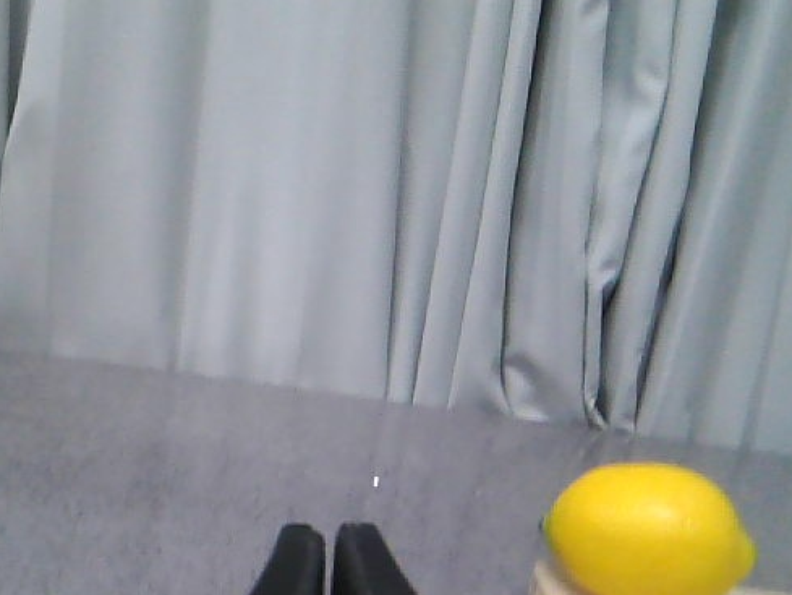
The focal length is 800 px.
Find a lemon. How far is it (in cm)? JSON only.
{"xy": [648, 534], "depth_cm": 35.4}
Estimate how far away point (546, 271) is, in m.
0.703
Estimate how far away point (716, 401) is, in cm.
76.4
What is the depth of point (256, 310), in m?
0.741
